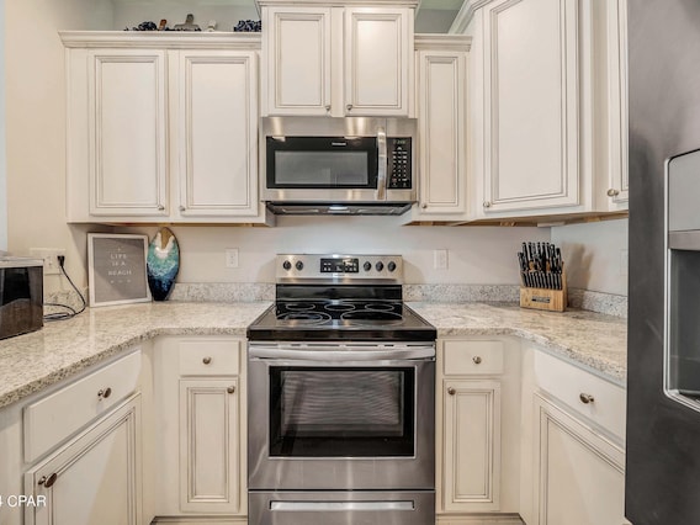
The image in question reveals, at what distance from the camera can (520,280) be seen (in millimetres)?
2186

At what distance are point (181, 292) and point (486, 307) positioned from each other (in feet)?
5.64

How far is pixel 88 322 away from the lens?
1.57 m

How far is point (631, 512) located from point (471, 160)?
1.54m

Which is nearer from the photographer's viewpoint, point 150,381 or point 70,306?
point 150,381

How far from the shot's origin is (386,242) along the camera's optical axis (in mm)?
2178

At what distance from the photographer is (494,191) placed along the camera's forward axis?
173 cm

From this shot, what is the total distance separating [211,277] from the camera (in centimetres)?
217

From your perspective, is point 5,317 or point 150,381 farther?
point 150,381

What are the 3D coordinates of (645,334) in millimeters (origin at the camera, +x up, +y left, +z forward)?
(-119, -488, 604)

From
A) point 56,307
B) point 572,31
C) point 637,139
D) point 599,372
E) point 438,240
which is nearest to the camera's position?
point 637,139

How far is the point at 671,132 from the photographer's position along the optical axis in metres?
0.54

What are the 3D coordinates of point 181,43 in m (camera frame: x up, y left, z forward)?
(1.08, 0.83, 1.82)

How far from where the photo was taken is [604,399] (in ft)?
3.46

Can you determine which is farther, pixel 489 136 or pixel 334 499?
pixel 489 136

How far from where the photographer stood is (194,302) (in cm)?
211

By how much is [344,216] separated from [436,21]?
4.32ft

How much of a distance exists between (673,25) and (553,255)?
1.47m

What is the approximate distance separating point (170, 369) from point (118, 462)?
35 cm

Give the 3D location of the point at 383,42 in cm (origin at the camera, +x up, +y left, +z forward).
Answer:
(105, -16, 176)

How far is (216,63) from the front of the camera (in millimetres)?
1832

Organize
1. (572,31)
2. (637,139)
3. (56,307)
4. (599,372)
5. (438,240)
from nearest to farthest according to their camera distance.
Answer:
(637,139)
(599,372)
(572,31)
(56,307)
(438,240)

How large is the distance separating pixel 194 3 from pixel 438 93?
5.17 feet
